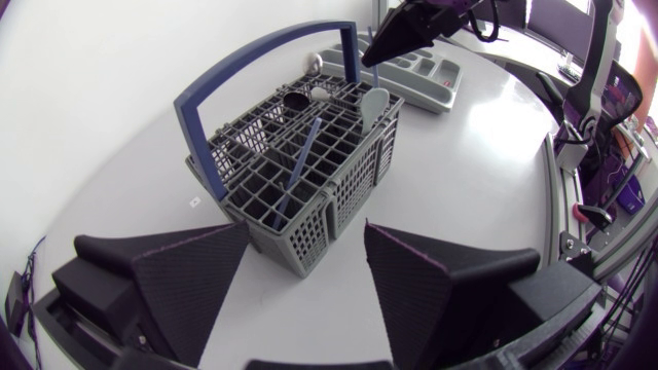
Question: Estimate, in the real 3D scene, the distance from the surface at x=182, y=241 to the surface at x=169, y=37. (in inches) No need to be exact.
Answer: about 26 inches

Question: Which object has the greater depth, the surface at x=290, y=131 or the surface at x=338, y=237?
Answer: the surface at x=338, y=237

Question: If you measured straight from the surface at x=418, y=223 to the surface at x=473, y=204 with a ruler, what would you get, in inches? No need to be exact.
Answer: about 4 inches

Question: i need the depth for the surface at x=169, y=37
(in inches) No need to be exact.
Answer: about 18 inches

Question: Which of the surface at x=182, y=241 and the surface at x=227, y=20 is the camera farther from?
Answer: the surface at x=227, y=20

